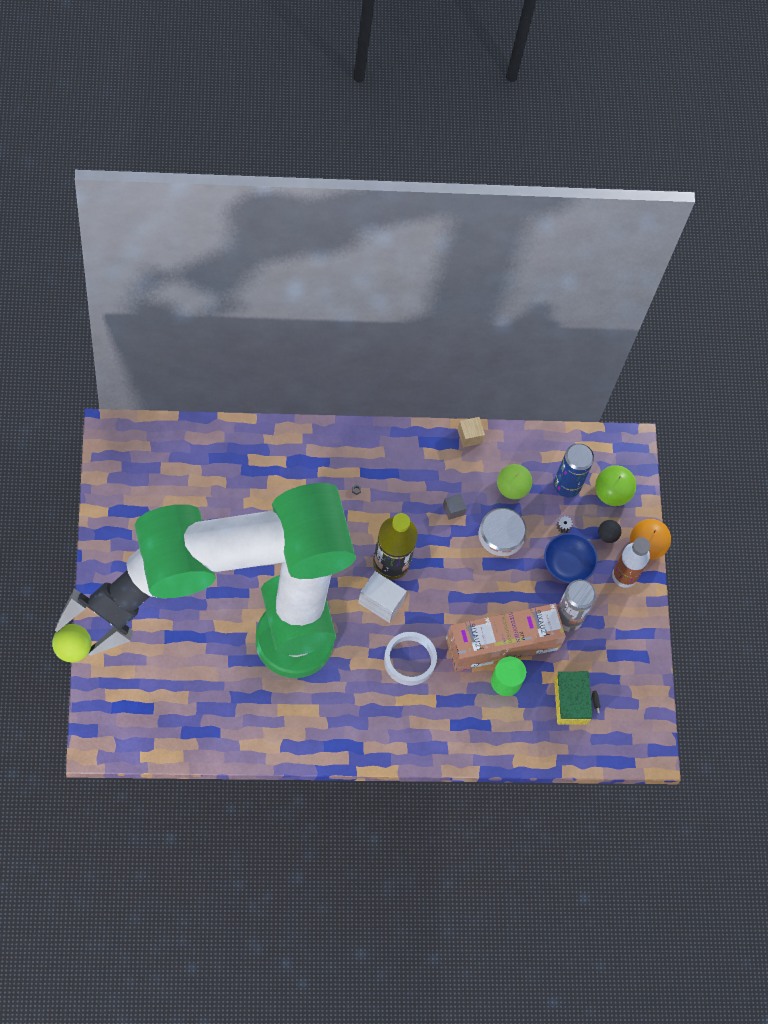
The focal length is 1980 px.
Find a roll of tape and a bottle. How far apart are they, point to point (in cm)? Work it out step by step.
Roll of tape: pixel (420, 640), depth: about 352.5 cm
Bottle: pixel (395, 546), depth: about 344.8 cm
Gap across the image: about 17.5 cm
Depth gap = 352.5 - 344.8 = 7.7 cm
Total distance = sqrt(gap across the image^2 + depth gap^2) = sqrt(17.5^2 + 7.7^2) = 19.1 cm
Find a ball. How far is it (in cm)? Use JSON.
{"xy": [609, 531], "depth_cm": 361.0}
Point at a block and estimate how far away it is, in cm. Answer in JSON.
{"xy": [471, 432], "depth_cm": 366.6}
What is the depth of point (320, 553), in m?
2.97
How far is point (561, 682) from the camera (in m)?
3.49
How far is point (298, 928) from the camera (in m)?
4.06
